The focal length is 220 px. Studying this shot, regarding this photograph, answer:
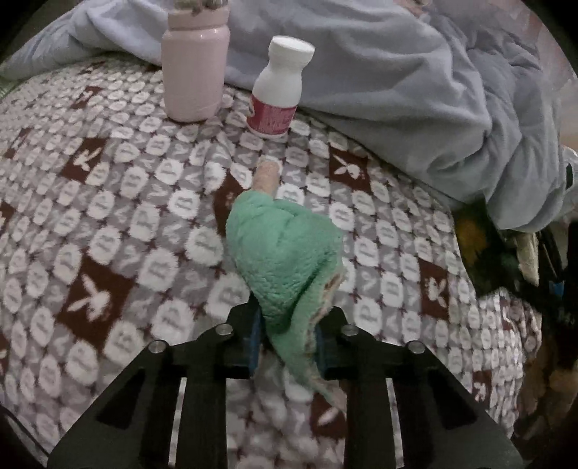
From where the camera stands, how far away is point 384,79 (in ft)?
0.56

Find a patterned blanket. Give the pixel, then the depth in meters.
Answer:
(108, 216), 0.130 meters

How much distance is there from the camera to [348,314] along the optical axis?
0.495ft

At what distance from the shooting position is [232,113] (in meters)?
0.22

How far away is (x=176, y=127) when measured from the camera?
0.626ft

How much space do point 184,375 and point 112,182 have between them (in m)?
0.17

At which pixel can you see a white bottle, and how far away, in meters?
[278, 90], 0.171 meters

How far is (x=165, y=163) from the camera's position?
0.547 ft

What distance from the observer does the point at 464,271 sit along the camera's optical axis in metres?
0.20

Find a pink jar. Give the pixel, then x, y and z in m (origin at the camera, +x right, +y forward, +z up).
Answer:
(195, 72), at (-0.084, 0.152, 0.151)

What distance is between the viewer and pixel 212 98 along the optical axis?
191 millimetres

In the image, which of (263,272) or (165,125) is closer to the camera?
(263,272)

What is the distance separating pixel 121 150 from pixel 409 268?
29.6 centimetres

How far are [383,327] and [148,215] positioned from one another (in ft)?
0.65

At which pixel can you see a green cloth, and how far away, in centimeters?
(285, 252), 9.6 centimeters

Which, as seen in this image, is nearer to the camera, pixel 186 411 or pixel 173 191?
pixel 186 411

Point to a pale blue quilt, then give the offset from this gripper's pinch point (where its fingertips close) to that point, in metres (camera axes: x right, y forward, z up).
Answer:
(415,108), offset (0.128, 0.035, 0.161)

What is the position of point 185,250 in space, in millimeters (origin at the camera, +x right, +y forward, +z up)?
(-68, 140, -10)

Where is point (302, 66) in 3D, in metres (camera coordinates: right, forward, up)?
(0.015, 0.155, 0.150)

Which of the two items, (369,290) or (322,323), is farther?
(369,290)

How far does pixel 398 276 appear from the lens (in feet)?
0.58

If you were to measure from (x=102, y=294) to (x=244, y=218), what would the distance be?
0.11m
